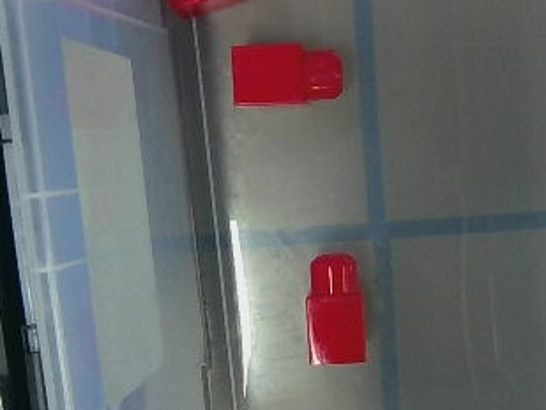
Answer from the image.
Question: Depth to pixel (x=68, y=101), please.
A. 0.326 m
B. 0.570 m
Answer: A.

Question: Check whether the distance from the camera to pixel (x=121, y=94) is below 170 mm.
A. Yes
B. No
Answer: B.

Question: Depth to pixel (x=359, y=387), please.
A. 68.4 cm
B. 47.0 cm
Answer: B.

